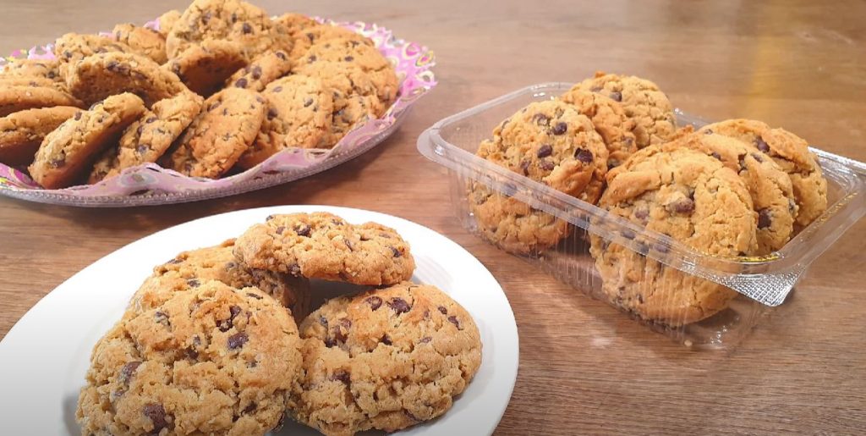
Input: Distance of the chocolate chip cookie at (222, 273) from the lens?
Output: 38.9 centimeters.
